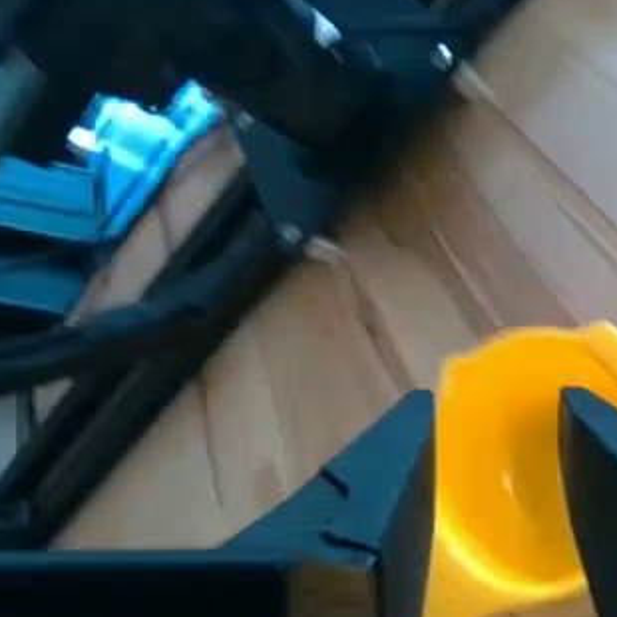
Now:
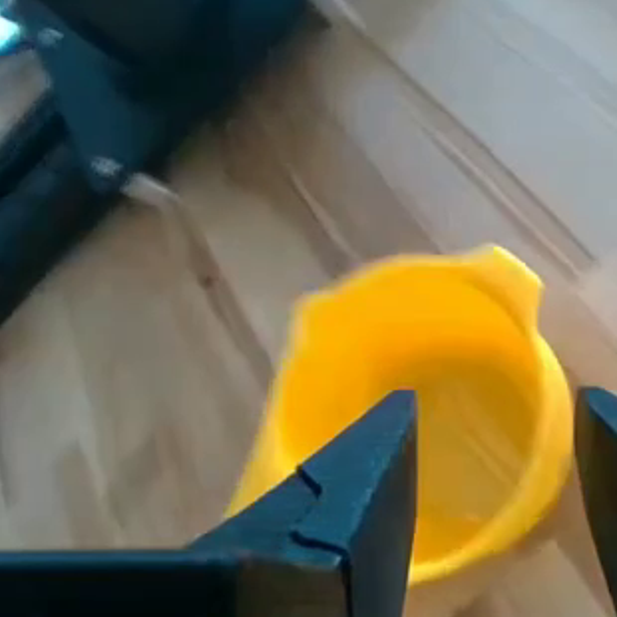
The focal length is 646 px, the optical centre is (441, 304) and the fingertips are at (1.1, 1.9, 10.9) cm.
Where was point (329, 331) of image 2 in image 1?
[468, 388]
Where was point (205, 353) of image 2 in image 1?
[373, 394]
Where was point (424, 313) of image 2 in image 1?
[548, 372]
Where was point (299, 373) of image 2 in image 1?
[446, 421]
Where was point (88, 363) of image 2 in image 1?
[278, 396]
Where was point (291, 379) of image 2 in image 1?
[440, 426]
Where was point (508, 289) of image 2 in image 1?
[615, 360]
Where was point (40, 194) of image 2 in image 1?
[239, 254]
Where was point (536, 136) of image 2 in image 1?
out of view
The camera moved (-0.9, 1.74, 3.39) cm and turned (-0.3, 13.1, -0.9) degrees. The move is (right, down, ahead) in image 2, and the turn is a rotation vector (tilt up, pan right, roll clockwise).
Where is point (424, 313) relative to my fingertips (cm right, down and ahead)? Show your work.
Match in image 1: (548, 372)
Lens distortion: small
Corrected for the turn = (548, 372) rotated by (0.3, -13.1, 0.9) degrees = (398, 368)
Disparity in y = 368 − 313 = 55 px
Pixels from centre = 368 − 304 = 64 px
Depth = (focal length × move down − pixels from centre × move ahead) / disparity = (646 × 1.74 − 64 × 3.39) / 55 = (1124.04 − 216.96) / 55 = 907.08 / 55 = 16.5 cm
Right of the camera = (x − centre x) × depth / focal length = (424 − 441) × 16.5 / 646 = -0.4 cm
Down from the camera = (y − centre y) × depth / focal length = (313 − 304) × 16.5 / 646 = 0.2 cm
Offset = (right, down, depth) − fingertips = (-0.4, 0.2, 16.5) − (1.1, 1.9, 10.9) = (-1.5, -1.7, 5.6) cm
Between the fingers? no
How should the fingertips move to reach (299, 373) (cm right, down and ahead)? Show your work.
Match in image 1: (446, 421)
Lens distortion: small
Corrected for the turn = (446, 421) rotated by (0.3, -13.1, 0.9) degrees = (294, 419)
Disparity in y = 419 − 373 = 46 px
Pixels from centre = 419 − 304 = 115 px
Depth = (focal length × move down − pixels from centre × move ahead) / disparity = (646 × 1.74 − 115 × 3.39) / 46 = (1124.04 − 389.85) / 46 = 734.19 / 46 = 16.0 cm
Right of the camera = (x − centre x) × depth / focal length = (299 − 441) × 16.0 / 646 = -3.5 cm
Down from the camera = (y − centre y) × depth / focal length = (373 − 304) × 16.0 / 646 = 1.7 cm
Offset = (right, down, depth) − fingertips = (-3.5, 1.7, 16.0) − (1.1, 1.9, 10.9) = (-4.6, -0.2, 5.1) cm
Between the fingers? no
